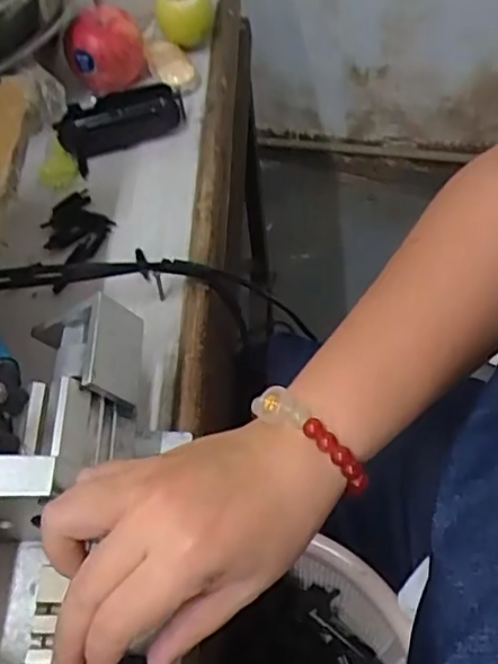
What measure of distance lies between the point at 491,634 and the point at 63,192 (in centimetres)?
48.0

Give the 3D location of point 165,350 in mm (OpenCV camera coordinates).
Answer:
(-59, 13, 471)

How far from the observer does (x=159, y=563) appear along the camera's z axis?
0.862 feet

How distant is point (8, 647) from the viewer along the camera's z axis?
332 mm

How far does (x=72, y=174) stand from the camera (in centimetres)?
58.6

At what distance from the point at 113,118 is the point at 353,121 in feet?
2.984

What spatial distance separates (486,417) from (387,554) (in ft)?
1.037

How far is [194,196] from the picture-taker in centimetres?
54.6

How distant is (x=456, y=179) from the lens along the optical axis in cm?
38.4

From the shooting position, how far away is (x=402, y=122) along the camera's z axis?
53.75 inches

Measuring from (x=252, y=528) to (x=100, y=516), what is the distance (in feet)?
0.216

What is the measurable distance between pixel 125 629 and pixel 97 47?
20.16 inches

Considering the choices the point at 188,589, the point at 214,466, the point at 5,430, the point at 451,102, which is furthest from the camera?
the point at 451,102

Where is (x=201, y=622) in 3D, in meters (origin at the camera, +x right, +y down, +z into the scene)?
(-0.022, 0.132, 0.299)

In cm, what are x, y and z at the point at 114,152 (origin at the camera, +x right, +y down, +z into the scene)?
(-11.9, -15.9, 59.7)

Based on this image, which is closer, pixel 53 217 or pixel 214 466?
pixel 214 466

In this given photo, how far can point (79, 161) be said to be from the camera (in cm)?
59.3

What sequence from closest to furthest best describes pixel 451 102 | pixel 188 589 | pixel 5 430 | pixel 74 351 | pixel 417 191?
pixel 188 589, pixel 5 430, pixel 74 351, pixel 451 102, pixel 417 191

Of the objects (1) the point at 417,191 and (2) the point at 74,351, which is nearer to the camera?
(2) the point at 74,351

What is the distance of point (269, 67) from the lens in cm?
134.2

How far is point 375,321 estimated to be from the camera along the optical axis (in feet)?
1.126

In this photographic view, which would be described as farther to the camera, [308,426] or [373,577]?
[373,577]

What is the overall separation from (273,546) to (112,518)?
70 millimetres
